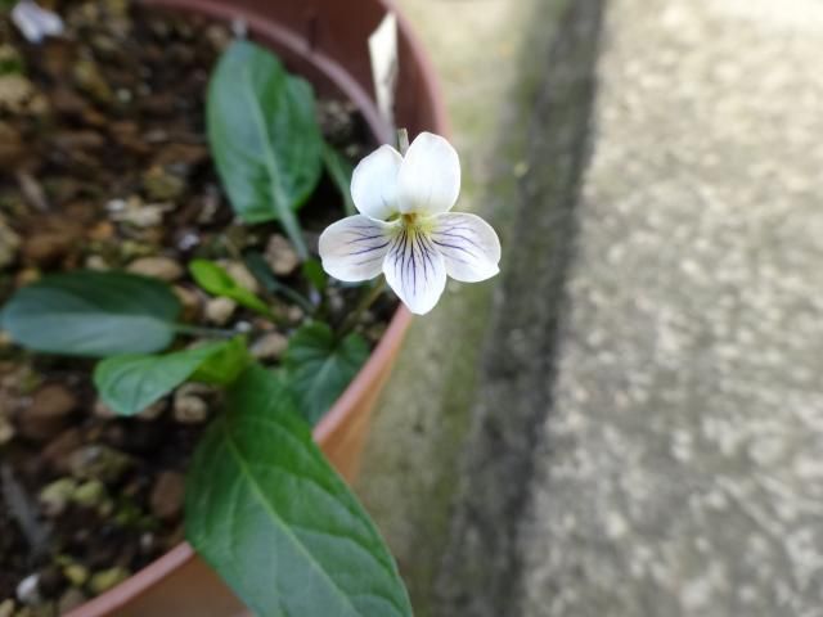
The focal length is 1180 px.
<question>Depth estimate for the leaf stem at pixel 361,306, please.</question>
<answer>17.2 cm</answer>
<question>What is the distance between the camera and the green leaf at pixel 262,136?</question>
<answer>20.8 cm</answer>
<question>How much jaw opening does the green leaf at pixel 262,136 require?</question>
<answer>1.9 cm</answer>
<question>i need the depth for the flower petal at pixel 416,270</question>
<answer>14.5 cm</answer>
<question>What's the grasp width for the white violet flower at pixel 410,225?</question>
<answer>2.0 cm</answer>
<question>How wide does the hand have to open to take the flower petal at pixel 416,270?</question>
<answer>0.7 cm</answer>
